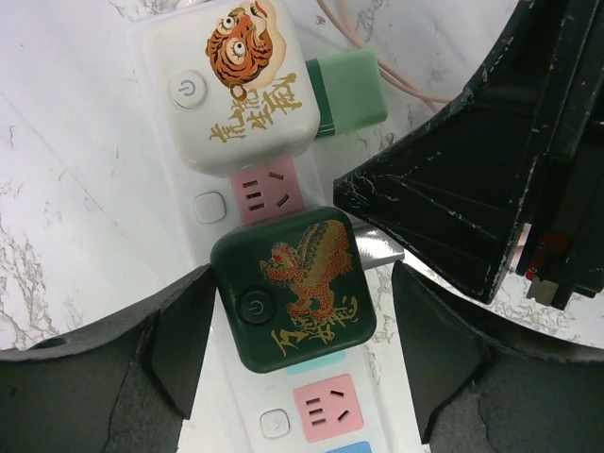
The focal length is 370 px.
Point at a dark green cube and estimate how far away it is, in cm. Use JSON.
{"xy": [293, 283], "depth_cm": 14.1}
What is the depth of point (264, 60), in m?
0.13
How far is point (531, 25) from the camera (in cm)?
8.9
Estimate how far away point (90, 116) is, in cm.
21.7
